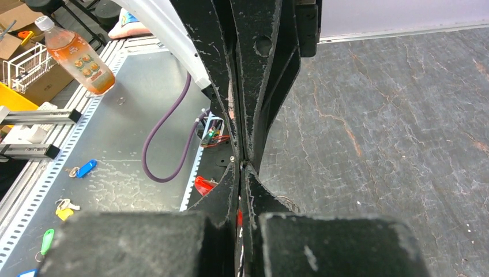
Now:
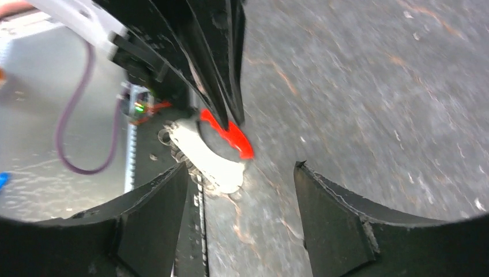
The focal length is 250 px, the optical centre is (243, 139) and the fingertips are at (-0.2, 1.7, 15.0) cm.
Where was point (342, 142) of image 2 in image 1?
[401, 216]
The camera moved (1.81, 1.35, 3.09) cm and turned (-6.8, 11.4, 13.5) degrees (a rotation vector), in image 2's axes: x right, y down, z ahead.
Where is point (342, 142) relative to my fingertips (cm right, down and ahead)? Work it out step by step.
Match in image 1: (401, 216)
Lens distortion: small
With the camera's turn undone = (401, 216) rotated by (6.8, -11.4, -13.5) degrees = (345, 150)
Parallax in y = 150 − 142 = 8 px, too small to triangulate
Depth ≈ 36.3 cm
Right of the camera = (x − centre x) × depth ÷ focal length = (342 − 243) × 36.3 ÷ 250 = 14.4 cm
Down from the camera = (y − centre y) × depth ÷ focal length = (142 − 139) × 36.3 ÷ 250 = 0.4 cm
Offset = (right, down, depth) − fingertips = (14.4, 0.4, 36.3) − (-0.2, 1.7, 15.0) = (14.6, -1.3, 21.3) cm
Would the fingertips close on that exact spot? no
